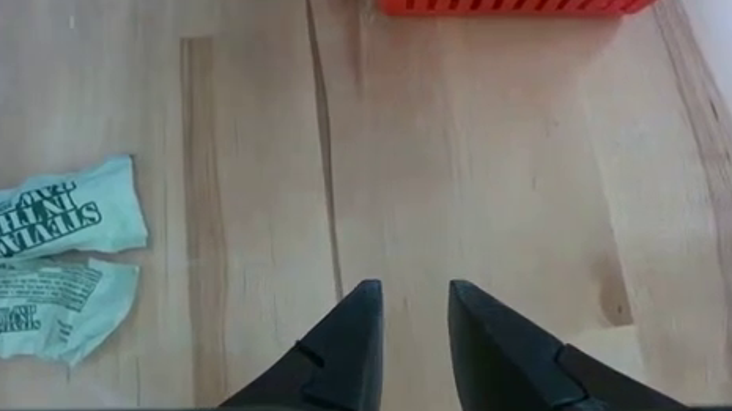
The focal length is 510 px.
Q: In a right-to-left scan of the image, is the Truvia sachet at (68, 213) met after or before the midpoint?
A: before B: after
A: B
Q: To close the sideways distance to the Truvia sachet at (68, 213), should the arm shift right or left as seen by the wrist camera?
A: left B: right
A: A
